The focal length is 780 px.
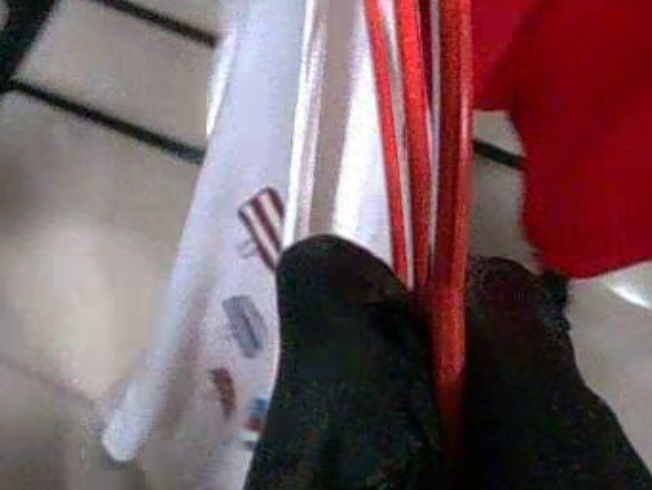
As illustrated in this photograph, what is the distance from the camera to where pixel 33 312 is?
2.458 feet

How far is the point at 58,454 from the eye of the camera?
721mm

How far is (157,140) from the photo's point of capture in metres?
0.81

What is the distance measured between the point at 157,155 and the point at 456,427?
2.523 feet

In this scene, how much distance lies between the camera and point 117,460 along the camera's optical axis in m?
0.72

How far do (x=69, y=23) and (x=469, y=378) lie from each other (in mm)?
862

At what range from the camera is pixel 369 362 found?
0.218 feet

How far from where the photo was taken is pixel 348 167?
0.14 meters

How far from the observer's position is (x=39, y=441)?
72.2 centimetres

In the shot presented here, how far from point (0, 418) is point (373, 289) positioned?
2.398ft

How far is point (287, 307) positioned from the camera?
7.9cm

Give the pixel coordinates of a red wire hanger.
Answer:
(421, 111)

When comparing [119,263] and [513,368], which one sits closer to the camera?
[513,368]

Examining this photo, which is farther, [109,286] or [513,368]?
[109,286]

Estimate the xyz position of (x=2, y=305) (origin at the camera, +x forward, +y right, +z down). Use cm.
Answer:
(74.8, -30.7, 5.7)

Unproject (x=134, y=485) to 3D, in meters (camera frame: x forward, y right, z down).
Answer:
(0.722, -0.175, 0.220)
